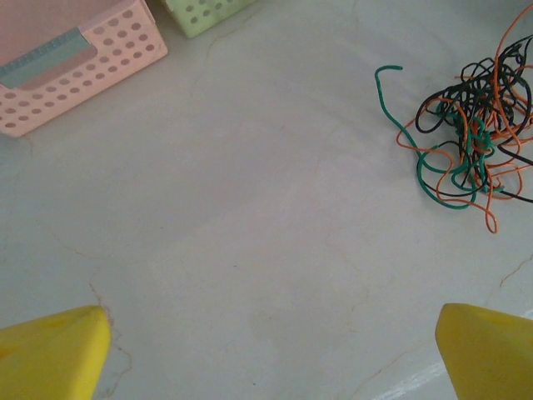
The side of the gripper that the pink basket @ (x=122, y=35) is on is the left.
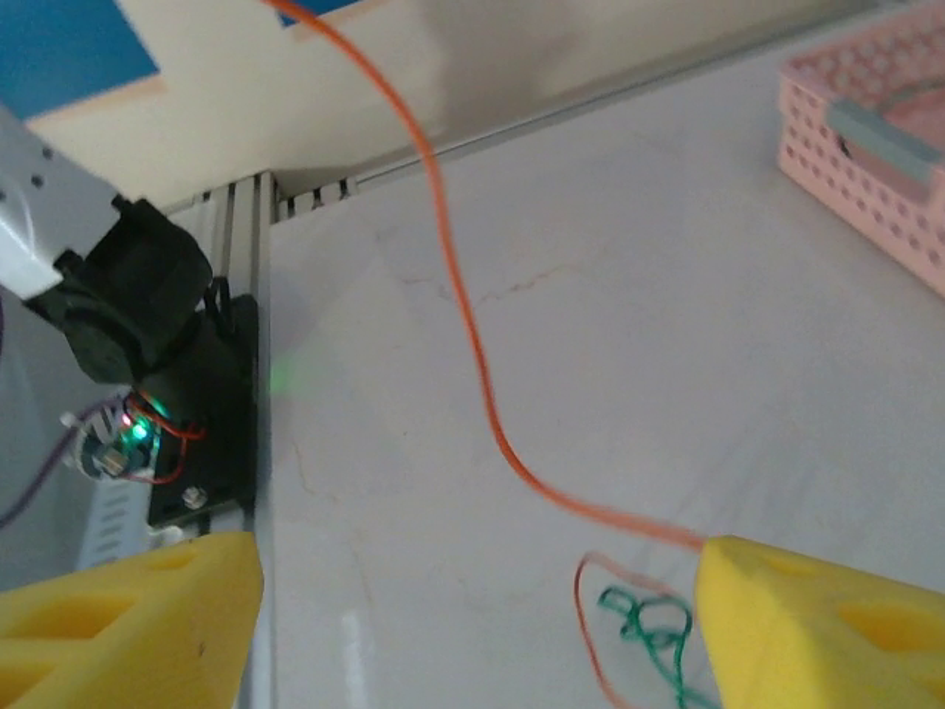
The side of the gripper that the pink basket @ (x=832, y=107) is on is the right.
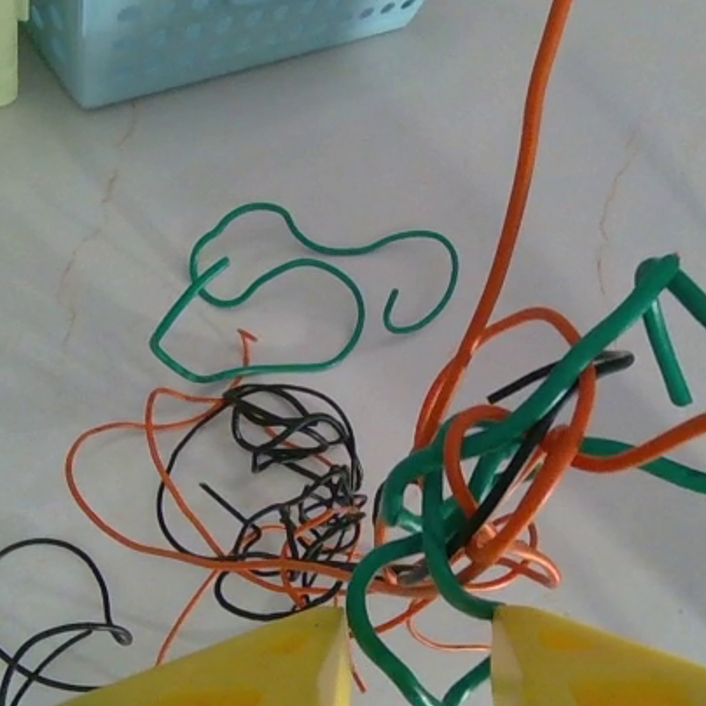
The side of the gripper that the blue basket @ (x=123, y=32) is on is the left.
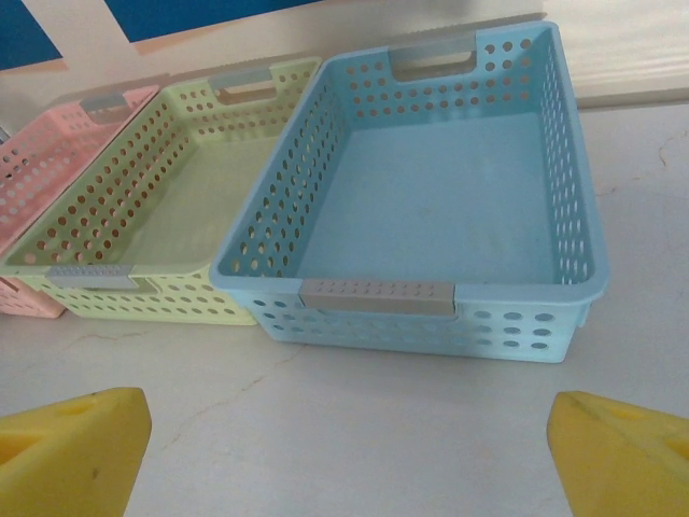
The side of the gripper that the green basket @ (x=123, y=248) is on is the left.
